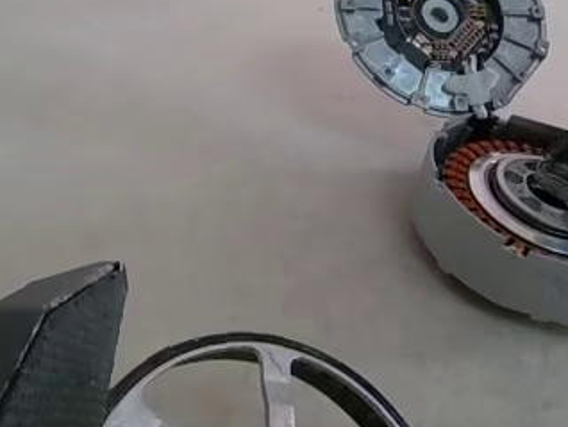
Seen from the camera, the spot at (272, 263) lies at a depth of 21 cm.
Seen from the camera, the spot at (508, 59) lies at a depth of 26 cm.
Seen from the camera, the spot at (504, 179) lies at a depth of 23 cm.
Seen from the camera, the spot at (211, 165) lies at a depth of 24 cm.
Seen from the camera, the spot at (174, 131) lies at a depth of 25 cm.
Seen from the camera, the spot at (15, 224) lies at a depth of 20 cm.
